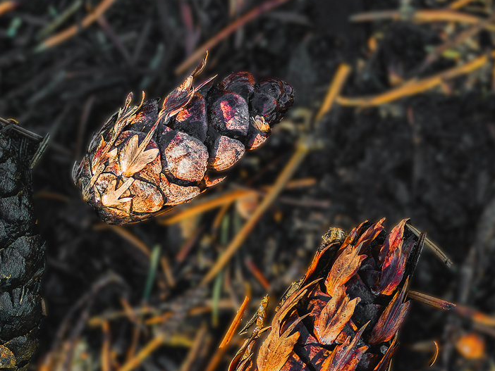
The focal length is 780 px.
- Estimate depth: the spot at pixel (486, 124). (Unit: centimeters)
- about 18.6 cm
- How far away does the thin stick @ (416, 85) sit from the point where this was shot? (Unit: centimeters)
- about 18.3 cm
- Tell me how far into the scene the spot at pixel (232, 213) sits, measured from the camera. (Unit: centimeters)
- about 18.2 cm
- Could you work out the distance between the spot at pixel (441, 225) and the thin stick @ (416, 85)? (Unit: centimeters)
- about 3.4 cm
